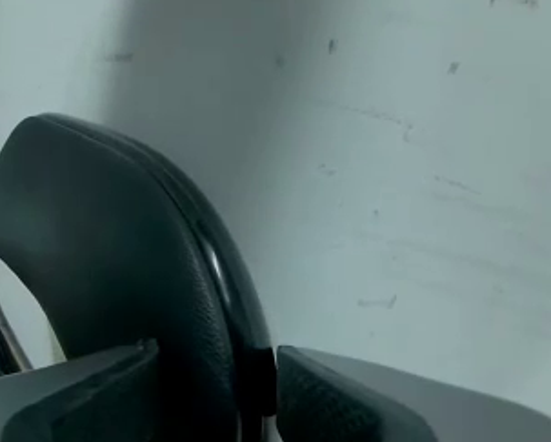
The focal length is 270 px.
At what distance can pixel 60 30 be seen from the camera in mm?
240

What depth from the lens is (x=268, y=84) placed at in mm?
152

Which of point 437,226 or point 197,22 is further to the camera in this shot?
point 197,22

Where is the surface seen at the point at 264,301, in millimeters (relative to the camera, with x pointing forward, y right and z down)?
(178, -6, 53)

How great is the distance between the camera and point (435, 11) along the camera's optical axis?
0.360 feet

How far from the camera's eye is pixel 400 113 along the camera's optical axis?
0.128 meters

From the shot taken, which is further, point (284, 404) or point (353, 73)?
point (353, 73)

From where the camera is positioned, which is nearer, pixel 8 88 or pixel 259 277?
pixel 259 277

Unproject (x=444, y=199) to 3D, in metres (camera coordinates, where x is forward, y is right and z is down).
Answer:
(0.127, 0.082, -0.010)

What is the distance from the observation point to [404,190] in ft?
0.439

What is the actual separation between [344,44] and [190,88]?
10.6 cm

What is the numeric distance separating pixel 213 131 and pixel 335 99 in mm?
80

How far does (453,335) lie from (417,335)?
0.019 meters

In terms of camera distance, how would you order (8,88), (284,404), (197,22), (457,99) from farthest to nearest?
(8,88)
(197,22)
(457,99)
(284,404)

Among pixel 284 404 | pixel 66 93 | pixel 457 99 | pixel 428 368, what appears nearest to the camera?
pixel 284 404

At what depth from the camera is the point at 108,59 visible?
207mm

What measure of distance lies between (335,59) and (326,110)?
0.091 ft

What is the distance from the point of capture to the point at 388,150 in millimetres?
134

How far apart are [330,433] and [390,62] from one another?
154 mm

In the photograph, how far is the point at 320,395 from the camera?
0.072 metres

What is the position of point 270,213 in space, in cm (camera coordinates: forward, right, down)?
(16.7, -0.3, -0.4)

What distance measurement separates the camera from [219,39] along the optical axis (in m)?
0.159

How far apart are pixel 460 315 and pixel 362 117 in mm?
113
